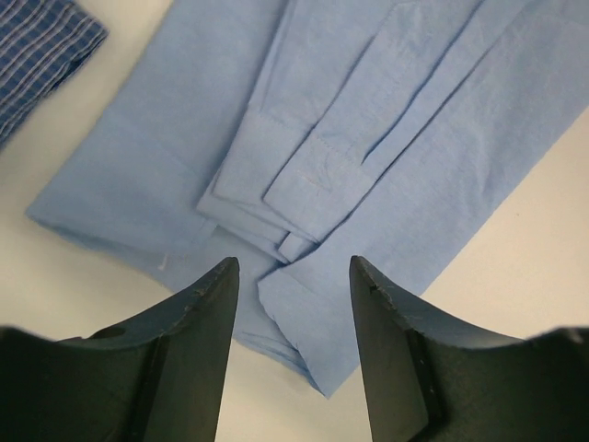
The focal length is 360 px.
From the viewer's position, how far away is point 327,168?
0.245 meters

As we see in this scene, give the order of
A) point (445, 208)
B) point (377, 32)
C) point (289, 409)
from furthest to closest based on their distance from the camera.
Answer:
point (289, 409), point (445, 208), point (377, 32)

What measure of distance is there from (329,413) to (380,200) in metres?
0.189

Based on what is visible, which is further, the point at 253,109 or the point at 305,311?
the point at 305,311

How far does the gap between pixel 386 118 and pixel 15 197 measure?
257 mm

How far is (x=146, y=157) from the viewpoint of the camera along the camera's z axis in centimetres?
24.0

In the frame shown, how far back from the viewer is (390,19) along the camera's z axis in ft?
0.740

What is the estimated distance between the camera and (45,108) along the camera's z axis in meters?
0.229

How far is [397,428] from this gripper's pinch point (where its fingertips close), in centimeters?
7.8

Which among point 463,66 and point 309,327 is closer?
point 463,66

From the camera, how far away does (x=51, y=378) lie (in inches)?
1.62

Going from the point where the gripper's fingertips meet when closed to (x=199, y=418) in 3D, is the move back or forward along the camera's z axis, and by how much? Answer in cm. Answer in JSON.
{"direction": "back", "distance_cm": 6.1}

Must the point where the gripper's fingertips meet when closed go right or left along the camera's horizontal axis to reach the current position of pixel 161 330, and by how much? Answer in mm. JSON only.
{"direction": "left", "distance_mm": 27}

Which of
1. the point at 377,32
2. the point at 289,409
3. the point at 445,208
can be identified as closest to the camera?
the point at 377,32

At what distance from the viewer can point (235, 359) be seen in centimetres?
28.1

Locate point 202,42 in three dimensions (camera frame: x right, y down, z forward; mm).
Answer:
(-59, -109, 225)

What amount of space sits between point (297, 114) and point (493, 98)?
5.29 inches

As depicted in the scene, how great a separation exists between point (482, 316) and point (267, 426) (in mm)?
202

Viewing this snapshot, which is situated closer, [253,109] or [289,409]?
[253,109]

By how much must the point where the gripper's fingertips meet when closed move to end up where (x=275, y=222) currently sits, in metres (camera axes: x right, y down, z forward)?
(-0.012, -0.014, 0.095)

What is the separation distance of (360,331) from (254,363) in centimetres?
18.3

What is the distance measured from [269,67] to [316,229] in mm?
110

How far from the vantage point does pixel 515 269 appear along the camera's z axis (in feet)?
0.920

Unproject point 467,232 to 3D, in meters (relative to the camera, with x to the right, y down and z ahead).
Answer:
(0.128, 0.012, 0.266)

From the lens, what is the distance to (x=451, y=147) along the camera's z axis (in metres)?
0.248

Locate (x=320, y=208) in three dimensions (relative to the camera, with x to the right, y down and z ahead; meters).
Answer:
(0.017, -0.006, 0.249)

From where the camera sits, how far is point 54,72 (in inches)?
8.30
